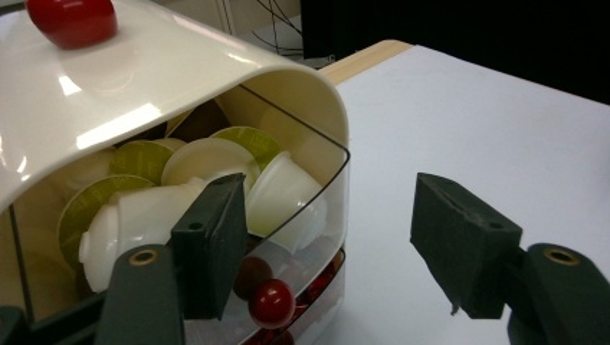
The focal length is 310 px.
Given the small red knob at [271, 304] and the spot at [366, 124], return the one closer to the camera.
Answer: small red knob at [271, 304]
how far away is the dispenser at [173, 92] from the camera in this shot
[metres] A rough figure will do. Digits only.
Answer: 0.09
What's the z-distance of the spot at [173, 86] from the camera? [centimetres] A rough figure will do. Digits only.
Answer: 9
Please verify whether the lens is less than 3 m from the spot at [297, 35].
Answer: yep
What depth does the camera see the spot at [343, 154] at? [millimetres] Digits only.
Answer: 137
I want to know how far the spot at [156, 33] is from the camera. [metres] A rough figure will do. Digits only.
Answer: 0.12
